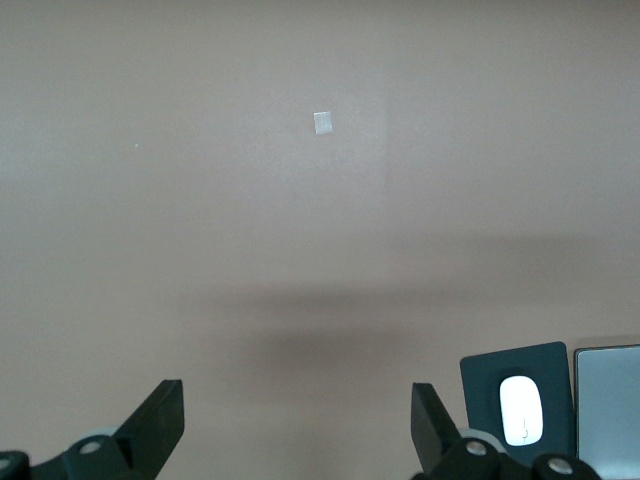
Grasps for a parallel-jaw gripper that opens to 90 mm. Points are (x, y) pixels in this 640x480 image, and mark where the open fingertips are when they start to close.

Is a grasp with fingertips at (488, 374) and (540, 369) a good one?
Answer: No

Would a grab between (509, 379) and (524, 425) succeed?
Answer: No

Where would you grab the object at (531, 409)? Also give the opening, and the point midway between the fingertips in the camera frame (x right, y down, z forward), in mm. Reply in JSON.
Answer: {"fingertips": [[491, 409], [543, 404]], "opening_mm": 78, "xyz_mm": [298, 249, 589]}

